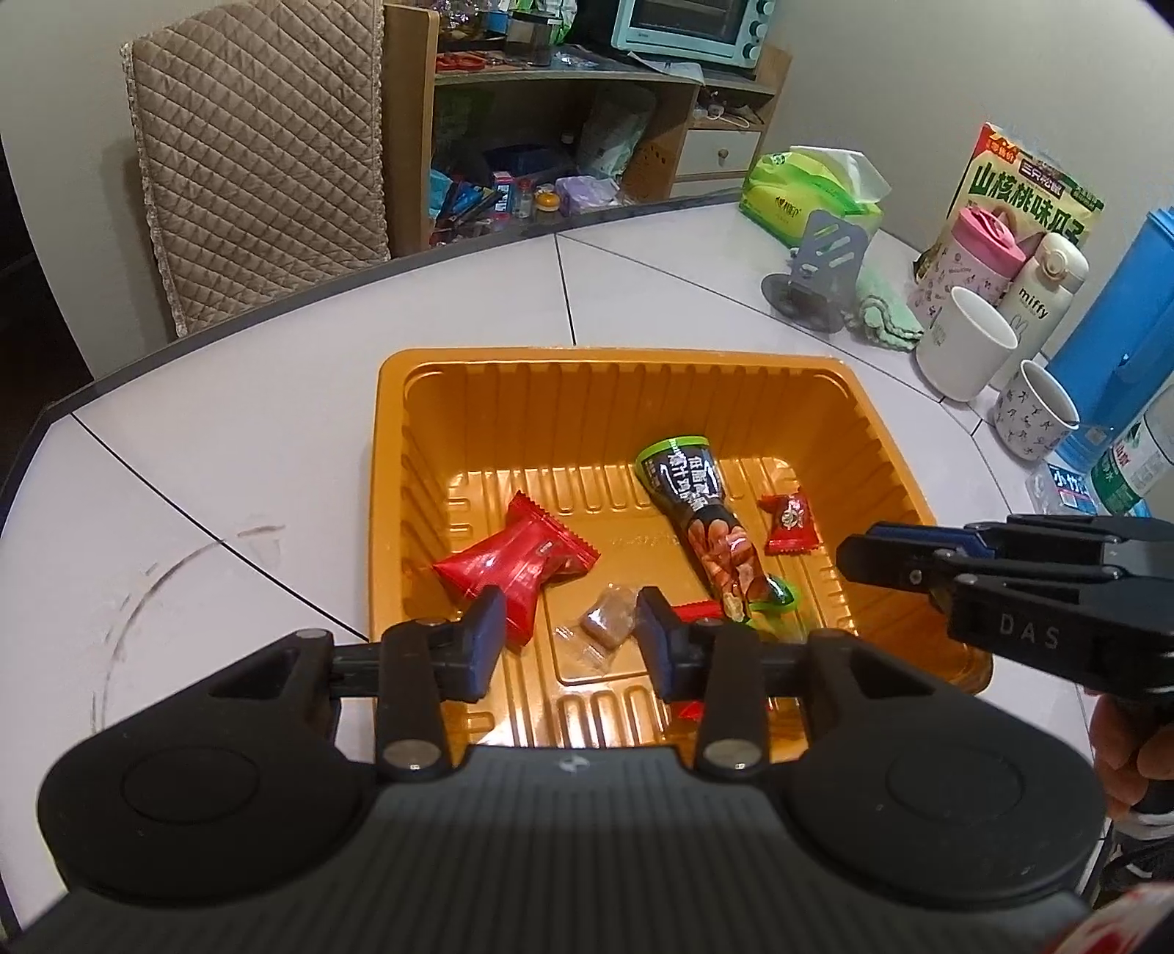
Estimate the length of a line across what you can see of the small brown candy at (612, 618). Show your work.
True size: about 3.2 cm
Edge pixels: (594, 641), (636, 590)
Size in the image = sqrt((636 - 594)^2 + (641 - 590)^2) = 66 px
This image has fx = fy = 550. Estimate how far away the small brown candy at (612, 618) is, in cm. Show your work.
Distance = focal length * true size / size in the image = 550 * 3.2 / 66 = 26.7 cm
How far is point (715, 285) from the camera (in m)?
0.467
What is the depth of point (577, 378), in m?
0.277
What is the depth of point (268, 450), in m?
0.287
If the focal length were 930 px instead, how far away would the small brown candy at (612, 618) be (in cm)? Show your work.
Distance = focal length * true size / size in the image = 930 * 3.2 / 66 = 45.1 cm
